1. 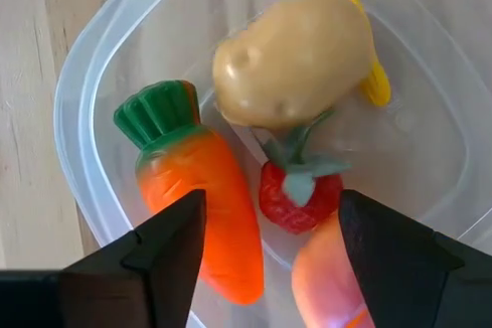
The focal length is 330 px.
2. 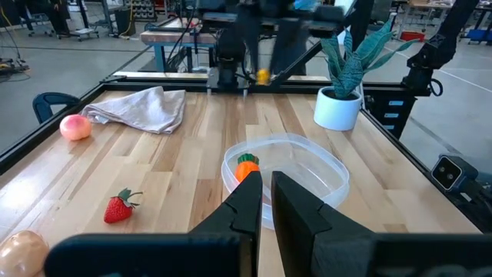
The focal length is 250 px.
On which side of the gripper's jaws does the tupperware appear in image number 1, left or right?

right

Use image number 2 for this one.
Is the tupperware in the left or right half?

right

